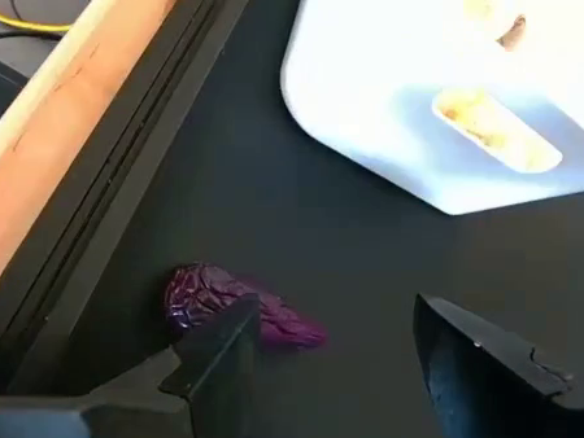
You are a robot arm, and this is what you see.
To center the wooden rail at pixel (12, 169) on the gripper's axis, what sideways and vertical motion is required?
8.5 centimetres left, 3.5 centimetres up
Along the approach vector, what's the offset from the TCP to the white basket at pixel (401, 130)?
7.5 centimetres
which way to nudge the arm for the white basket at pixel (401, 130), left or right
right
State the lateral offset of the purple vegetable at pixel (210, 290) with respect to the gripper tips.
3.8 centimetres left
